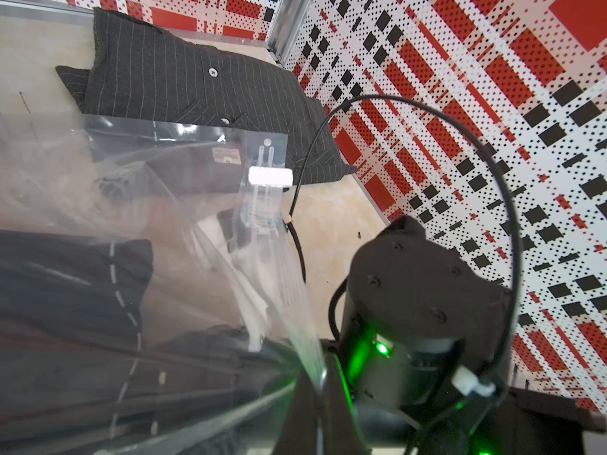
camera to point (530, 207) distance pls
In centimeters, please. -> 35 cm
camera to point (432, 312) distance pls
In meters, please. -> 0.09 m
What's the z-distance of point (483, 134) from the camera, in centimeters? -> 36 cm
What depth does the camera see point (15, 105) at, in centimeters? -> 24 cm
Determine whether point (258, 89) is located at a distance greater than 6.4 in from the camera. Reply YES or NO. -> YES
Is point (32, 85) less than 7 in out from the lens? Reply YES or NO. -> NO
